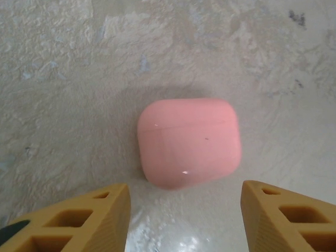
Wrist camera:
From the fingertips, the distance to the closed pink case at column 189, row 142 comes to 1.0 in.
